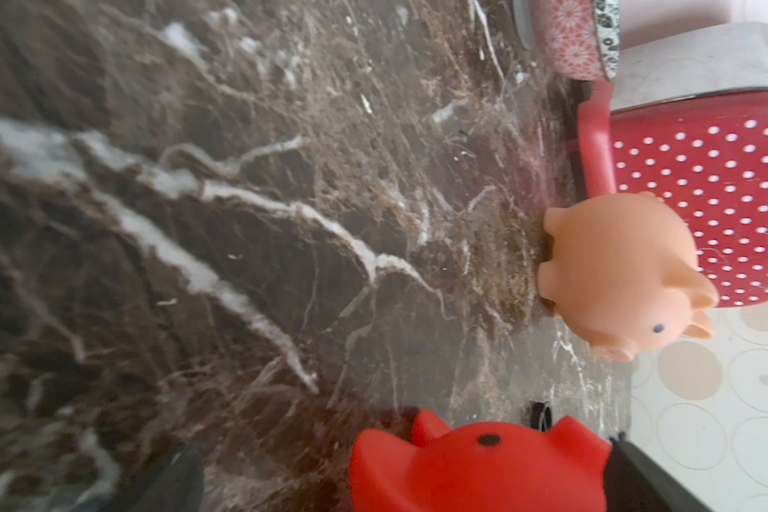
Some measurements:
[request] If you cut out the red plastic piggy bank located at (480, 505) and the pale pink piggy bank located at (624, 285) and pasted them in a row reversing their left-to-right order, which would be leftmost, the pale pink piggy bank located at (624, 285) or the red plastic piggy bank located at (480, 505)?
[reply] The pale pink piggy bank.
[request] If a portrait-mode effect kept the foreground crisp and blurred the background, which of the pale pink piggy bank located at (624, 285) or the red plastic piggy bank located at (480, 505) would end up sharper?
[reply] The red plastic piggy bank.
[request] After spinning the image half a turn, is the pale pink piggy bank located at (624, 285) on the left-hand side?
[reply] Yes.
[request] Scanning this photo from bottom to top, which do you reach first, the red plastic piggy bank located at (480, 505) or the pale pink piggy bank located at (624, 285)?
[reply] The red plastic piggy bank.
